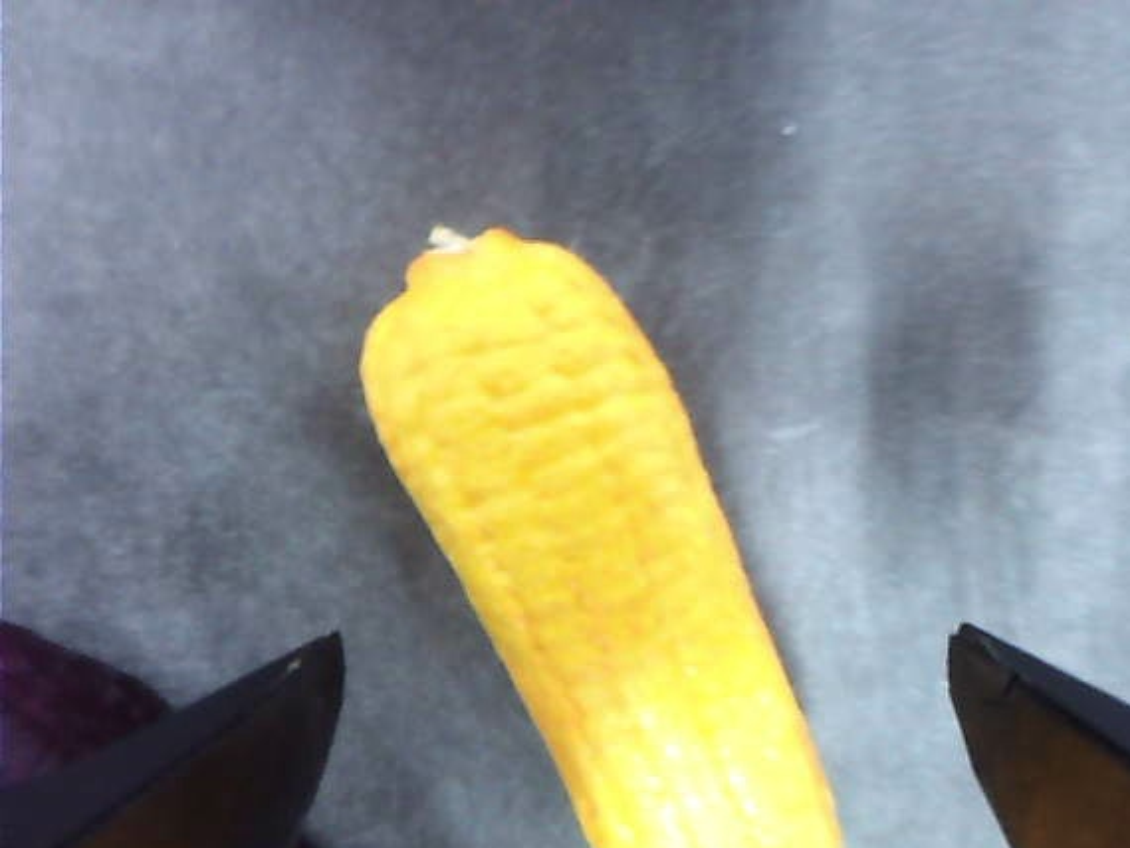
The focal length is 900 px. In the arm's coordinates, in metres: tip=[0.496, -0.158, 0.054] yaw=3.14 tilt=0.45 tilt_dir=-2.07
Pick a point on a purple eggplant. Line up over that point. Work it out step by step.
Purple eggplant: pixel (68, 704)
Where the gripper would land: (649, 658)
Gap right in the picture ≈ -0.084 m
Gap up in the picture ≈ -0.006 m
Picture right, in the arm's axes = (cos(yaw), sin(yaw)) = (cos(3.14), sin(3.14)) = (-1.000, 0.002)
Picture up, in the arm's axes = (-sin(yaw), cos(yaw)) = (-0.002, -1.000)
Move = gap right × picture right + gap up × picture up = -0.084 × (-1.000, 0.002) + (-0.006) × (-0.002, -1.000) = (0.084, 0.006) m
New position = tip + move = (0.496, -0.158) + (0.084, 0.006) = (0.580, -0.152) m
Length of the move = √(0.084² + 0.006²) = 0.084 m
Lined up already (within 0.02 m)? 0.084 ≥ 0.02, so no
